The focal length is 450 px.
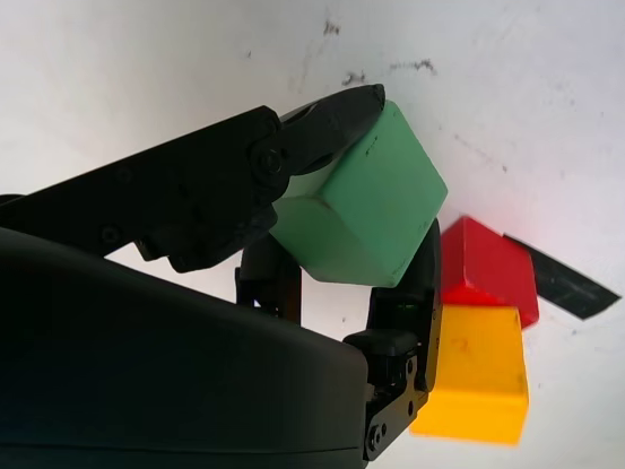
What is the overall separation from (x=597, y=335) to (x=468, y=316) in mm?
138

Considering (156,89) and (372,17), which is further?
(156,89)

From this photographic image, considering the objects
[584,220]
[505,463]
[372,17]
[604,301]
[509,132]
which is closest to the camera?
[372,17]

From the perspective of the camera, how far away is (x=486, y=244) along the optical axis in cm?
22.0

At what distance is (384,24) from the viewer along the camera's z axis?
17.4cm

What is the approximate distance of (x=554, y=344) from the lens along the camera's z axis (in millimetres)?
291

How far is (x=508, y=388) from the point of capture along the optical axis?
17.2cm

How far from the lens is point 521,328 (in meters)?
0.192

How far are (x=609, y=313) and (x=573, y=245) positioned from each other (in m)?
0.066

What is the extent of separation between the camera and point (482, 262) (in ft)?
0.684

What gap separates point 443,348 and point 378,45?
13.0 cm

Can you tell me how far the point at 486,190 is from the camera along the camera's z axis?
217 millimetres

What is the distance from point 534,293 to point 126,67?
0.226 meters

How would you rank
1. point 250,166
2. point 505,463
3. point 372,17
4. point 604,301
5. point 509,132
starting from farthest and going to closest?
point 505,463, point 604,301, point 509,132, point 372,17, point 250,166

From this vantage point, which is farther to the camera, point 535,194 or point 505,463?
point 505,463

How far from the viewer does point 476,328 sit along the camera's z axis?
19.3 cm

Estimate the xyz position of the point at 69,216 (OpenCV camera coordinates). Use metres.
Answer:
(-0.038, -0.003, 0.070)

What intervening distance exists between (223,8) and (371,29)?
0.062 m

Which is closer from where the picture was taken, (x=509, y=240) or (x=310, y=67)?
(x=310, y=67)

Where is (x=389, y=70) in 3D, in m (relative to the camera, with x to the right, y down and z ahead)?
(0.032, -0.069, 0.187)

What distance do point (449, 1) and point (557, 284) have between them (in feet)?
0.561

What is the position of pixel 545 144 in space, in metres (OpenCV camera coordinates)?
(0.104, -0.040, 0.194)

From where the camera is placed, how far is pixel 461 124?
19.7 centimetres
